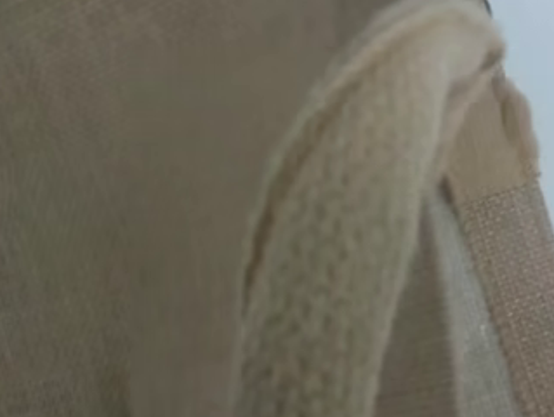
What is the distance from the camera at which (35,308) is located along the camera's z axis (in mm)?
397

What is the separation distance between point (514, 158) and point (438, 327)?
0.079m

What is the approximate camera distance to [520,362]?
1.362ft

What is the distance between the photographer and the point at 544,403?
414mm

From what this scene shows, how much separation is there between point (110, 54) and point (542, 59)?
0.595ft

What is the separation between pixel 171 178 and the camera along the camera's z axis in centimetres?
38.6

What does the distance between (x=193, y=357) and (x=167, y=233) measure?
0.046 metres

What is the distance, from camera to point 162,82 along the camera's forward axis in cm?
38.8

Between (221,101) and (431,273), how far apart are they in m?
0.110

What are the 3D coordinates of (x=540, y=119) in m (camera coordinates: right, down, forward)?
(0.110, -0.037, 0.444)

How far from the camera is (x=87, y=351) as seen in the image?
1.287ft

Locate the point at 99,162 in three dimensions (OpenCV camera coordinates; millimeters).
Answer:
(-66, -17, 392)

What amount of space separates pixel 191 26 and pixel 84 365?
13.2 cm

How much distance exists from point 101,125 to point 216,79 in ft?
0.155

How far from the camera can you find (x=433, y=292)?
0.415 m

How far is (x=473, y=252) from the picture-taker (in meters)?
0.423

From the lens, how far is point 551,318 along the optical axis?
0.422m

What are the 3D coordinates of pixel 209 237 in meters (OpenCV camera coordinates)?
(-0.025, 0.010, 0.380)
